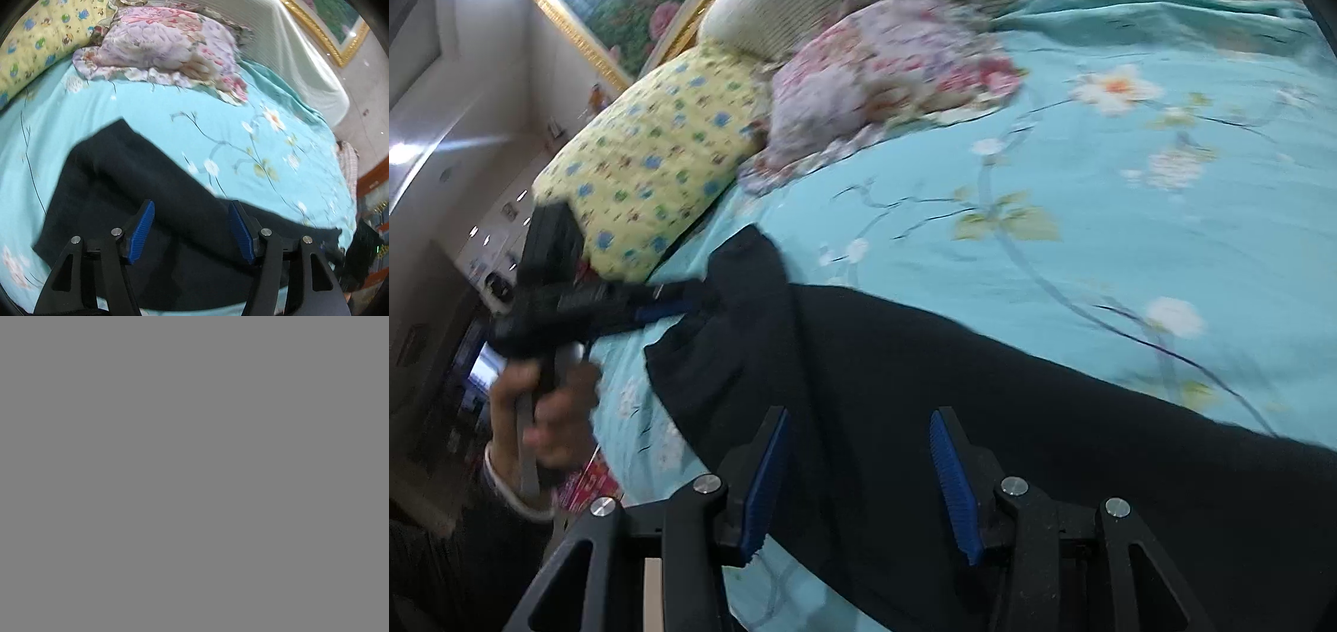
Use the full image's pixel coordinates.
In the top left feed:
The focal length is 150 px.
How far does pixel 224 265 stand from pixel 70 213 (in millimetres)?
203

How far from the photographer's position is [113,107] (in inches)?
8.79

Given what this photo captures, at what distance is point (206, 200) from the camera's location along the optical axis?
0.169 meters

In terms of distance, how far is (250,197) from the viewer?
248mm

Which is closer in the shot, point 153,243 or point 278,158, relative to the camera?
point 153,243

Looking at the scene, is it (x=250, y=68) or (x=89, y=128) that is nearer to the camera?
(x=89, y=128)

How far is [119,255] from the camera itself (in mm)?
57

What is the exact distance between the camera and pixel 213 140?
27.3cm

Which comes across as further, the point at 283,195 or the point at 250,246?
the point at 283,195

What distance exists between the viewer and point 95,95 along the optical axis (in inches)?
8.55

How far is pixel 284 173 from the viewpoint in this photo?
1.046ft

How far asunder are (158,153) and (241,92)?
340mm

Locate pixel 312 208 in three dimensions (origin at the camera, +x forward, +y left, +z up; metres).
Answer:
(0.288, -0.325, -0.121)

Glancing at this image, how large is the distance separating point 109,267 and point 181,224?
0.115m

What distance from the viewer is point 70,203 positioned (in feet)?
0.426

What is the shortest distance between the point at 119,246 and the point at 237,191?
0.215 metres

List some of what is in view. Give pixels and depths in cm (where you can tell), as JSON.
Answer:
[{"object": "cream headboard", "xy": [291, 56], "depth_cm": 36.0}, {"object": "yellow patterned pillow", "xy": [31, 41]}, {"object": "turquoise floral bedspread", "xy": [218, 126], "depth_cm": 29.5}, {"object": "floral pillow", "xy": [170, 48], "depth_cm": 26.4}]

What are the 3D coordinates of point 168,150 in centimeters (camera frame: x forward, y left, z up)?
(23.0, 3.6, 2.0)
